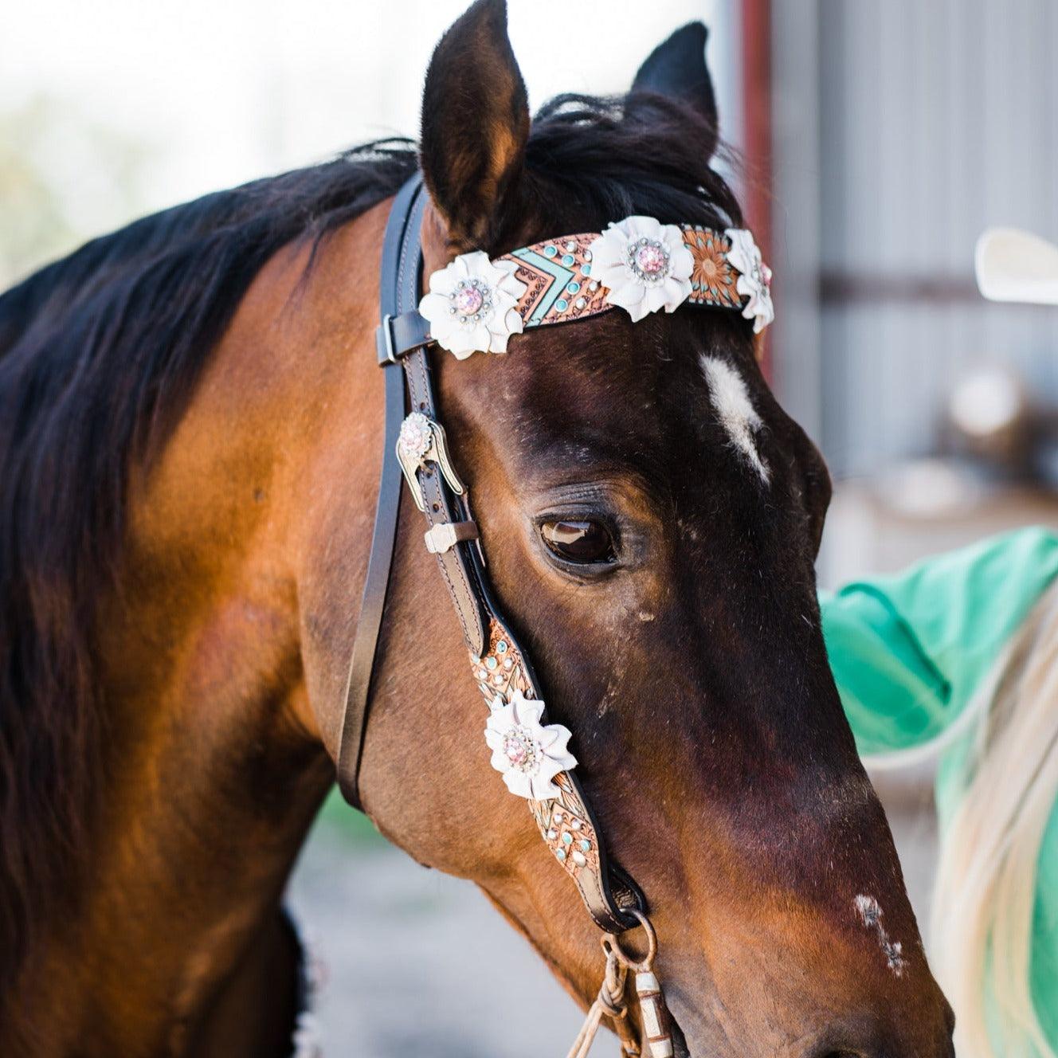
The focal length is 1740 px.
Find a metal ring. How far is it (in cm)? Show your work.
Position in the image: (623, 955)
Edges: (625, 965), (647, 918)
Size in pixels = sqrt((647 - 625)^2 + (965 - 918)^2) = 52 px
Physical size ≈ 3.0 cm
Distance = focal length * physical size / size in pixels = 1740 * 3.0 / 52 = 100.4 cm
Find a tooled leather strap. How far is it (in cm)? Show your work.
Position in the image: (460, 577)
Edges: (397, 197), (603, 926)
Size in pixels = sqrt((603 - 397)^2 + (926 - 197)^2) = 758 px
Physical size ≈ 44.6 cm
Distance = focal length * physical size / size in pixels = 1740 * 44.6 / 758 = 102.4 cm
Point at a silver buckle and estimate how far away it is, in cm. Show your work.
Position in the image: (425, 452)
Edges: (412, 413), (425, 512)
Size in pixels = sqrt((425 - 412)^2 + (512 - 413)^2) = 100 px
Physical size ≈ 6.0 cm
Distance = focal length * physical size / size in pixels = 1740 * 6.0 / 100 = 104.4 cm
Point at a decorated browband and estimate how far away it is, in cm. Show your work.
Position in the image: (593, 280)
Edges: (419, 306), (762, 261)
Size in pixels = sqrt((762 - 419)^2 + (306 - 261)^2) = 346 px
Physical size ≈ 20.6 cm
Distance = focal length * physical size / size in pixels = 1740 * 20.6 / 346 = 103.6 cm
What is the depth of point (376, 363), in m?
1.092
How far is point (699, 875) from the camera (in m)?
0.967
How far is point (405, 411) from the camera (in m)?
1.055
